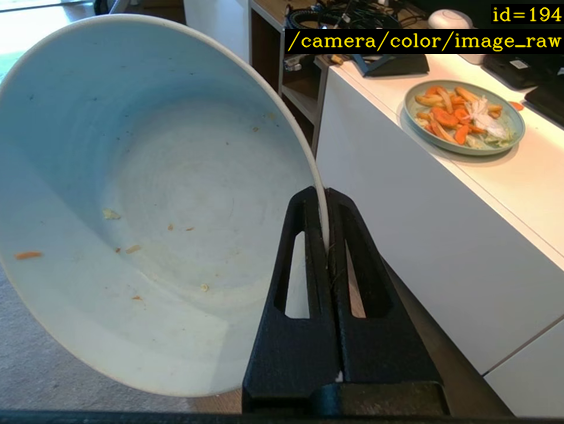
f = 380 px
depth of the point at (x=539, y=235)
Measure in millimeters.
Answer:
497
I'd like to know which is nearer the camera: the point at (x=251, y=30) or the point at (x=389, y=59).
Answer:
point at (x=389, y=59)
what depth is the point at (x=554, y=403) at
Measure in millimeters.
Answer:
550
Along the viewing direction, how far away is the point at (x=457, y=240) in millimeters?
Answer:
607
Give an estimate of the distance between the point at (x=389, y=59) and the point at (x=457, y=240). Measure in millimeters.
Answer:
364
